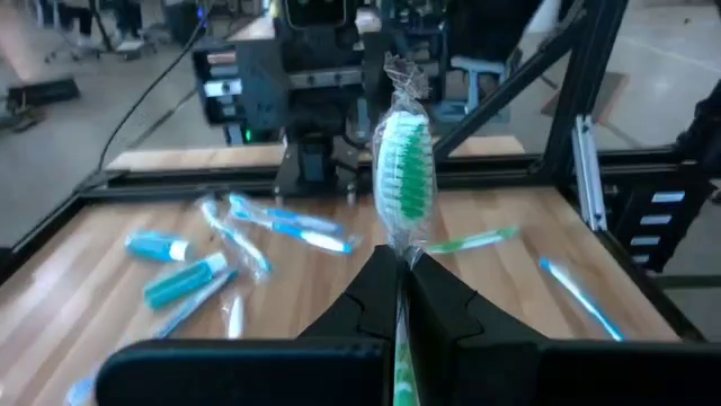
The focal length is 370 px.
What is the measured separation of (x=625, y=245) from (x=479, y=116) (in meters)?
0.35

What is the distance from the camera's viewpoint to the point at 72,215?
0.54 m

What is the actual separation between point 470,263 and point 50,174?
277.3 centimetres

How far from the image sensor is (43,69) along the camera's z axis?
3.59 metres

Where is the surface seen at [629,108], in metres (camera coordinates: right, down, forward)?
(1.903, -0.696, 2.578)

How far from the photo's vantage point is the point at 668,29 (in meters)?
3.92

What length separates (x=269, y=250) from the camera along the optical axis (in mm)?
459

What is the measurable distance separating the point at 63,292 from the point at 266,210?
24.9 cm

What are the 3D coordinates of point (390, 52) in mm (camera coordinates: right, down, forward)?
(19, -106, 251)

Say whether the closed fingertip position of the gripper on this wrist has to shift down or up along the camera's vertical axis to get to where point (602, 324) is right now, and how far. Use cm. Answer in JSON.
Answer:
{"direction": "down", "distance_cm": 9.5}

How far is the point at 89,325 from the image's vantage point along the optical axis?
1.233 ft

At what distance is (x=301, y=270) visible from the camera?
0.43 metres

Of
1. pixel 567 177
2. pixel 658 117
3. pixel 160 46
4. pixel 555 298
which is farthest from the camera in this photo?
pixel 160 46

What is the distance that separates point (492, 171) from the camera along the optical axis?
573mm

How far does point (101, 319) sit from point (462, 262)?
1.309 ft

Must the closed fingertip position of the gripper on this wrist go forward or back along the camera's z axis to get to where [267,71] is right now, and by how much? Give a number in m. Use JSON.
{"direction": "forward", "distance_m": 0.137}

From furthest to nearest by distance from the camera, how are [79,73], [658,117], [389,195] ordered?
[79,73] → [658,117] → [389,195]

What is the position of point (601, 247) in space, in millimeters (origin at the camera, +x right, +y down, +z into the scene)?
(289, 50, 439)

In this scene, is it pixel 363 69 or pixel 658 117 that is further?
pixel 658 117

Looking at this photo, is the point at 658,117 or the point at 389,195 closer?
the point at 389,195

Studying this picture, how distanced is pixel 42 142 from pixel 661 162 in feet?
11.51

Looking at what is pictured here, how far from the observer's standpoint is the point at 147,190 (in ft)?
1.85

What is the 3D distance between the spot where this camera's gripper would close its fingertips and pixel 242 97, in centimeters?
19.7

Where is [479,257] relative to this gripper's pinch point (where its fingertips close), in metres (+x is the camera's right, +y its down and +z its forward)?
(0.129, 0.042, 0.324)

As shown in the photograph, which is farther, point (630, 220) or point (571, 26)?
point (630, 220)

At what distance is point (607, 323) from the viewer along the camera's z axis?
34.2 centimetres

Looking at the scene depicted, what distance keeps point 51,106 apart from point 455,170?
4.01m
